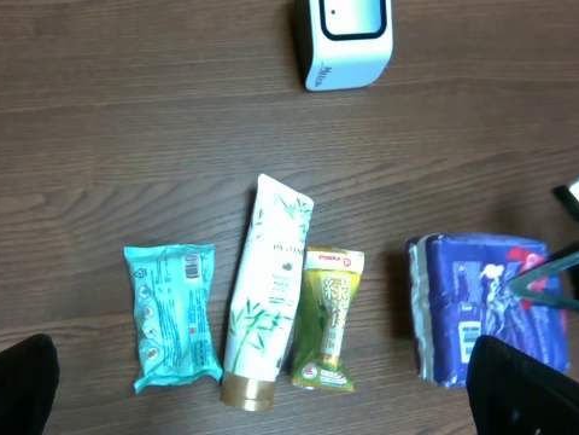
[INFO] the pale green packet at x=173, y=270 lateral side relative to the gripper: left
[INFO] the purple packet at x=467, y=306 lateral side relative to the gripper: right
[INFO] the pale green packet at x=173, y=270 forward separation from the jaw tips along the tool axis: 23.6 cm
[INFO] forward distance from the fingertips along the tool axis to the purple packet at x=467, y=306: 19.6 cm
